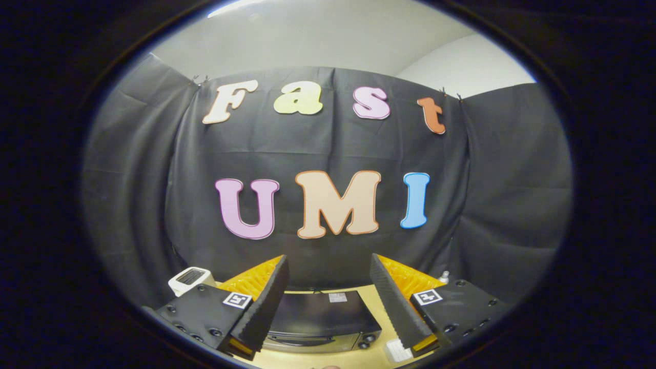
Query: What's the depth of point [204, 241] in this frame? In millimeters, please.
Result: About 582 mm
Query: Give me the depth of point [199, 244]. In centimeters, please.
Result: About 57.5 cm
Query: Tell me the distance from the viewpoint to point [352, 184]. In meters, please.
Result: About 0.666 m
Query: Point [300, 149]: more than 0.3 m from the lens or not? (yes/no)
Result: Yes
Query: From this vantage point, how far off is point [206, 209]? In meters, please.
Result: About 0.594 m
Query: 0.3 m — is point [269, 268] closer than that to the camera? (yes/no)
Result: Yes
